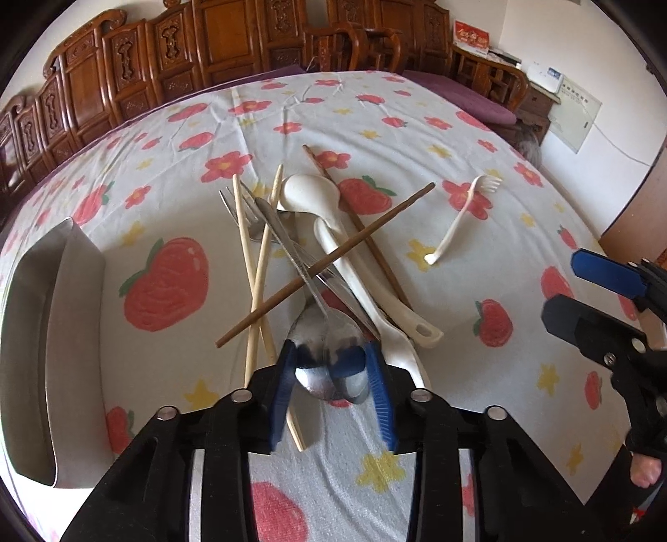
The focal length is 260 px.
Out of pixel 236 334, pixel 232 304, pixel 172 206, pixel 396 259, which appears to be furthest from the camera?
pixel 172 206

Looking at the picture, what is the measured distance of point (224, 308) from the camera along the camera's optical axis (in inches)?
5.80

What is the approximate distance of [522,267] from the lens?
172mm

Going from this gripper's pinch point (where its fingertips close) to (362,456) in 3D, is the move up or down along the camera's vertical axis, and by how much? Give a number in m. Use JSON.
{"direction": "down", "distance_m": 0.053}

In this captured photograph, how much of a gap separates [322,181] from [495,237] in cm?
15.2

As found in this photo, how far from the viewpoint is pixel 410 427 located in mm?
67

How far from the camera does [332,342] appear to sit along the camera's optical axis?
118 mm

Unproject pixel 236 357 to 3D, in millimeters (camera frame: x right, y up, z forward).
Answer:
(-54, -41, 133)

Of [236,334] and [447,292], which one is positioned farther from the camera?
[447,292]

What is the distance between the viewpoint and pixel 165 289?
15.2 centimetres

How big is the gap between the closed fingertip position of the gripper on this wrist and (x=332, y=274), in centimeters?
5.0

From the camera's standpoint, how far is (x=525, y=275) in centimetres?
16.8

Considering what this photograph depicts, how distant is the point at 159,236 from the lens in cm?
17.6

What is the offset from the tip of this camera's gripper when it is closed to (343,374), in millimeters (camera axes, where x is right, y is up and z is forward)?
(5, -7, -17)

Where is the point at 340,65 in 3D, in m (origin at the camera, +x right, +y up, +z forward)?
(0.023, 0.656, 0.563)

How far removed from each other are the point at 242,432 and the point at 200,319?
99 millimetres

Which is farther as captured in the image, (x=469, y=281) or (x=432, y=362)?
(x=469, y=281)

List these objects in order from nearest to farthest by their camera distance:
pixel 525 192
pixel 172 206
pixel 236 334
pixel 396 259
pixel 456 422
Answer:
pixel 456 422, pixel 236 334, pixel 396 259, pixel 172 206, pixel 525 192

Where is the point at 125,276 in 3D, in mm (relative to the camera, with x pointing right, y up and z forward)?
(-166, 6, 156)

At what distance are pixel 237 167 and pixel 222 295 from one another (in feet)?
0.47

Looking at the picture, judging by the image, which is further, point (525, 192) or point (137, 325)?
point (525, 192)

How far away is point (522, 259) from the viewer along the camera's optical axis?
0.581ft

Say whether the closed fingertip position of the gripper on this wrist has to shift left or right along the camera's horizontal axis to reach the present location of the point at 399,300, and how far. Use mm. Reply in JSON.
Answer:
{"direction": "right", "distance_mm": 41}

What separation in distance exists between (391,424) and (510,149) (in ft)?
1.40

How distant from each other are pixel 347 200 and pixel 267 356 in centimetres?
13.3

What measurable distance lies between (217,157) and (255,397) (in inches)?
10.00

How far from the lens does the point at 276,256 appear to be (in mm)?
167
